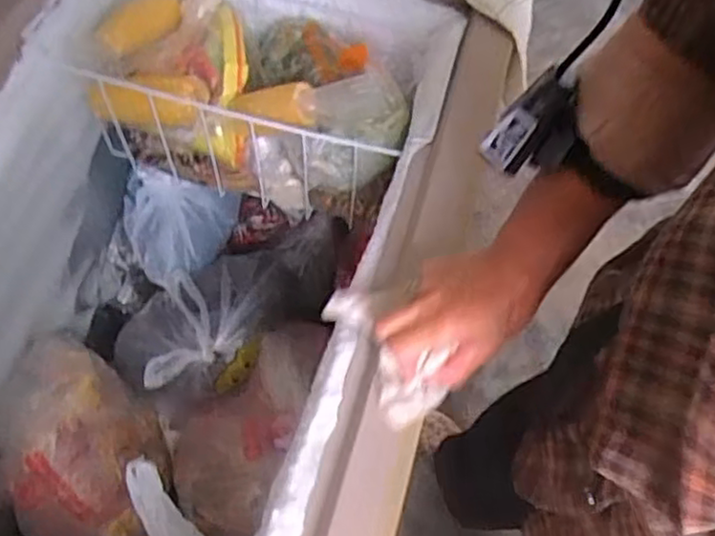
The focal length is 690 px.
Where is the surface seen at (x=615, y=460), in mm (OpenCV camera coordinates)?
(92, 69, 247)

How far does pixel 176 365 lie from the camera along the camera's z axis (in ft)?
2.762

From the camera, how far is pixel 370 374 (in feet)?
1.631

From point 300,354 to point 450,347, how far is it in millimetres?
447

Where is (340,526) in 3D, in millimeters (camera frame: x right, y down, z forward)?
(-11, 176, 467)

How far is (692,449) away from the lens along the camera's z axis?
0.657 feet

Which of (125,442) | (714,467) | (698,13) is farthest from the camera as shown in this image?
(125,442)

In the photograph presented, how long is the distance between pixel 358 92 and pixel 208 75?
183mm

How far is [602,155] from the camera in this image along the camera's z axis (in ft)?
1.339

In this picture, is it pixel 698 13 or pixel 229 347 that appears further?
pixel 229 347

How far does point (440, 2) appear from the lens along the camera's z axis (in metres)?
0.734

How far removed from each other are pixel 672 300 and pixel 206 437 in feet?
2.215

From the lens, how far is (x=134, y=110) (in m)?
0.730

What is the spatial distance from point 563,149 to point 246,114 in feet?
1.192

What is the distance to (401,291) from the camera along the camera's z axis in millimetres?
543

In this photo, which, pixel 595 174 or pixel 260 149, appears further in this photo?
pixel 260 149

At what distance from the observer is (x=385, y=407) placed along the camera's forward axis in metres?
0.490

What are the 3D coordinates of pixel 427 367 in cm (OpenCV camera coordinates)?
(5.0, 7.0, 48.8)

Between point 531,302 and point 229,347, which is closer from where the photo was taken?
point 531,302

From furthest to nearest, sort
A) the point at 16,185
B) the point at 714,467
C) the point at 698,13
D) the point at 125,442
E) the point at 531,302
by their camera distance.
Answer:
the point at 125,442 > the point at 16,185 > the point at 531,302 > the point at 698,13 > the point at 714,467

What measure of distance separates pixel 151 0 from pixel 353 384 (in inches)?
20.60

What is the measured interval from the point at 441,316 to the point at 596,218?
0.119 meters

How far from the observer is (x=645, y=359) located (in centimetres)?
25.3
